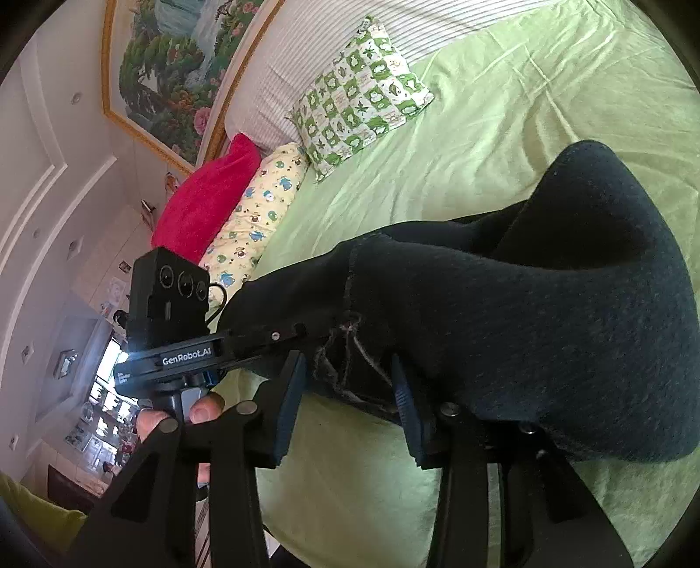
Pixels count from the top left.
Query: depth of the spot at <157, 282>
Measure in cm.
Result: 16.4 centimetres
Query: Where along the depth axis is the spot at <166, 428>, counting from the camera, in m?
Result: 0.065 metres
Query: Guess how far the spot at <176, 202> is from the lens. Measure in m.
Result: 0.643 metres
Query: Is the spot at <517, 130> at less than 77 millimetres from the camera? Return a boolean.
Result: false
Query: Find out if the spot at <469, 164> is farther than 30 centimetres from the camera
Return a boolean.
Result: false
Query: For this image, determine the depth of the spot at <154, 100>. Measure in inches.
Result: 33.8 inches
